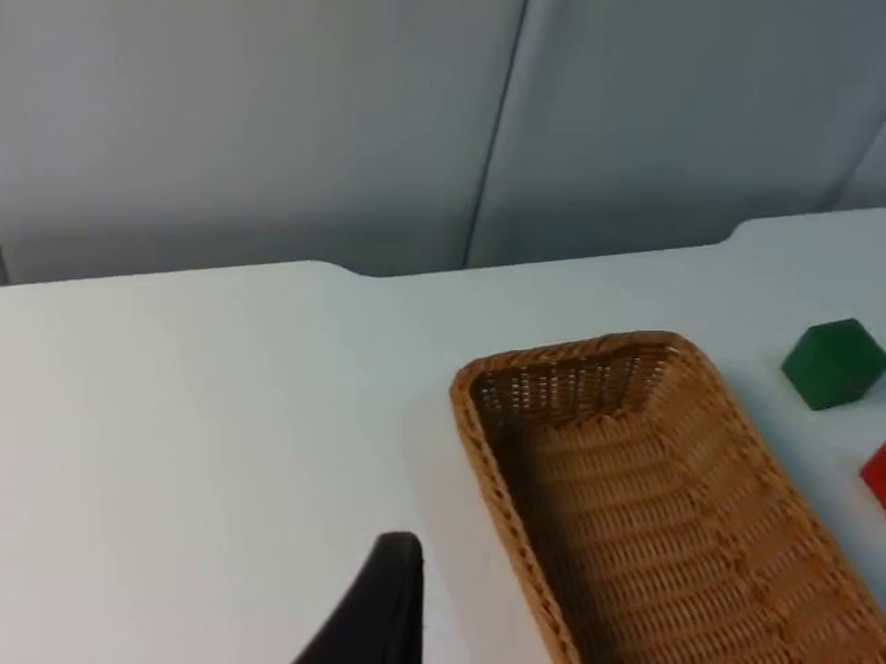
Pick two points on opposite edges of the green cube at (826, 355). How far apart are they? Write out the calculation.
True span: about 6.7 cm
Opposite edges: (806, 332), (862, 396)
Span in pixels = sqrt((862 - 806)^2 + (396 - 332)^2) = 85 px
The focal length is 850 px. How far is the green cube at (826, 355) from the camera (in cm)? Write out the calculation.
Depth = focal length * true span / span in pixels = 850 * 6.7 / 85 = 67.0 cm
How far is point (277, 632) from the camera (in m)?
0.50
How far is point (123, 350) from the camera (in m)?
0.62
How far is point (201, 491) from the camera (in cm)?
55.5
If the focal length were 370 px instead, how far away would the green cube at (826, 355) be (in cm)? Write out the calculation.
Depth = focal length * true span / span in pixels = 370 * 6.7 / 85 = 29.2 cm
